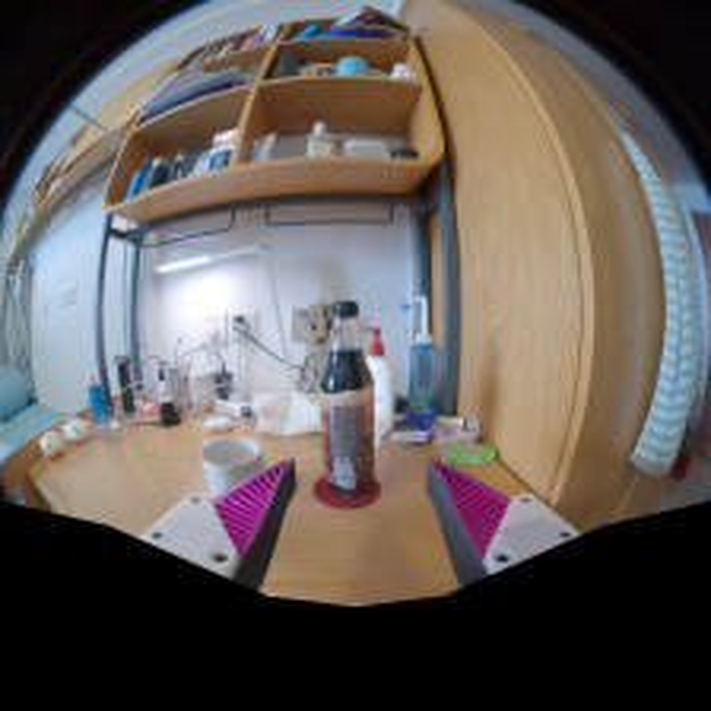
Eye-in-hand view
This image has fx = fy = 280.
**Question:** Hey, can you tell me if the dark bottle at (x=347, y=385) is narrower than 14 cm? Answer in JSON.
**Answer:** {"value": true}

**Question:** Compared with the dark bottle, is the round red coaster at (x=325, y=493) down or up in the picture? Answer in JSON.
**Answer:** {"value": "down"}

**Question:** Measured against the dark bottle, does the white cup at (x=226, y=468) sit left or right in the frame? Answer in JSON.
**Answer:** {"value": "left"}

